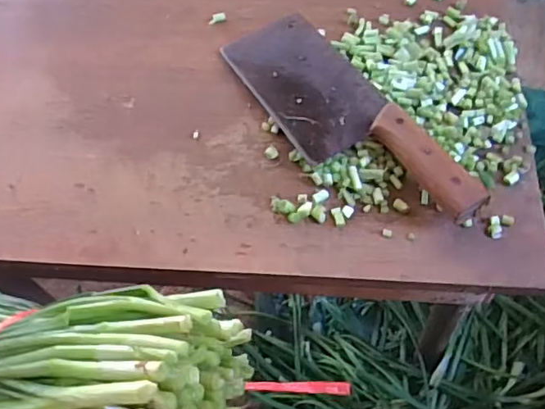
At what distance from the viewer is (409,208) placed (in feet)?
1.457

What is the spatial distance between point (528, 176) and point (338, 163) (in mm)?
156

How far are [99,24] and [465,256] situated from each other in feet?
1.435

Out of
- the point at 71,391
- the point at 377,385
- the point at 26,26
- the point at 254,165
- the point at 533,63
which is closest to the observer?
the point at 71,391

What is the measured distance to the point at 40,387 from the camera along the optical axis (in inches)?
9.31

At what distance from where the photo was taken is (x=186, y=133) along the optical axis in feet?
1.648

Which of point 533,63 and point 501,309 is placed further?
point 533,63

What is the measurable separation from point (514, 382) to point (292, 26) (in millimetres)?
484

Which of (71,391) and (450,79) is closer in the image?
(71,391)

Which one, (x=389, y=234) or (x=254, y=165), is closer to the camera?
(x=389, y=234)

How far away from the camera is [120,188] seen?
47.7 cm

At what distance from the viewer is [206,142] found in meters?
0.496

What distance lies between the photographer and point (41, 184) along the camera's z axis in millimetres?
487

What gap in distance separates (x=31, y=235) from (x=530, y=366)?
585mm

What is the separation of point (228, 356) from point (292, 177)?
0.225 meters

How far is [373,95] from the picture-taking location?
0.481 m

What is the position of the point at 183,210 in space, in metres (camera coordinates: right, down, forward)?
(-0.076, 0.005, 0.462)

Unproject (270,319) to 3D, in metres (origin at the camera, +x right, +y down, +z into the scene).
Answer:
(-0.003, 0.166, 0.779)

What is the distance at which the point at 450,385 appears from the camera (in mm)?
657

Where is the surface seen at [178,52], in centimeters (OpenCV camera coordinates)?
(-9.5, -15.4, 55.6)

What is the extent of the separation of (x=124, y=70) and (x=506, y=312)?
1.788 feet

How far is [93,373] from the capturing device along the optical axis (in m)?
0.233

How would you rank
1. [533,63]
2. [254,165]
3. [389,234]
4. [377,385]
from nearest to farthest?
[389,234]
[254,165]
[377,385]
[533,63]
